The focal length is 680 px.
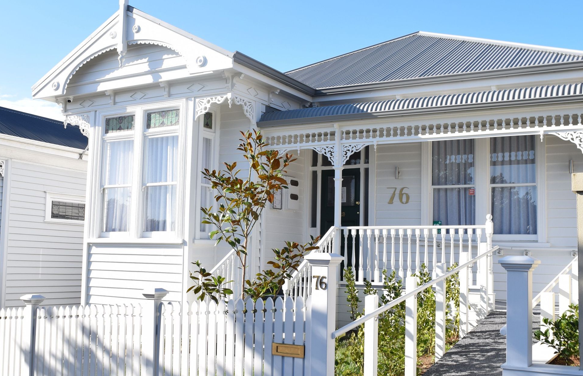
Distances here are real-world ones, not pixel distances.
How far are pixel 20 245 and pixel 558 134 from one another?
1182cm

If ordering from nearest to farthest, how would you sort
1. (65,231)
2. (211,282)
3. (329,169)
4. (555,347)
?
1. (555,347)
2. (211,282)
3. (329,169)
4. (65,231)

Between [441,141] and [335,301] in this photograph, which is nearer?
[335,301]

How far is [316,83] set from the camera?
1442 cm

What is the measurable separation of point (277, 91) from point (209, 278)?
12.0 ft

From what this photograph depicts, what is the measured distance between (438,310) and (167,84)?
21.1 feet

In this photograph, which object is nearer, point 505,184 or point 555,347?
point 555,347

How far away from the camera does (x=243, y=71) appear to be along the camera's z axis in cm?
1114

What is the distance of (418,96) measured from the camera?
40.6 feet

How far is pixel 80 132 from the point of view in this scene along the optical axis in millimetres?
18639

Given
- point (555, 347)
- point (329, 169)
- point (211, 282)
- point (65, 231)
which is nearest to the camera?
point (555, 347)

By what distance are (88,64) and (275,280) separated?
20.6ft

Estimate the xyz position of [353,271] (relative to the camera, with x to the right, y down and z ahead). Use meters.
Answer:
(1.01, 1.36, 11.06)

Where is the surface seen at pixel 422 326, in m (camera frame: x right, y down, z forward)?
(1.67, 1.76, 8.64)

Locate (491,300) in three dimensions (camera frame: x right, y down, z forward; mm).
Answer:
(2895, 1636, 9891)

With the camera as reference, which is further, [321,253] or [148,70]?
[148,70]

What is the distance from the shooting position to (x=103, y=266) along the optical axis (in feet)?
40.5

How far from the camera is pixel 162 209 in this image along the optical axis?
11.9 metres

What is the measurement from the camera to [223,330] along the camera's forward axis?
592cm

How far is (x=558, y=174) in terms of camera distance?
11.4m

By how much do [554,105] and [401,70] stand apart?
161 inches

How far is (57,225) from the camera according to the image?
54.1 ft

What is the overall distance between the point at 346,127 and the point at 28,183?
8355mm
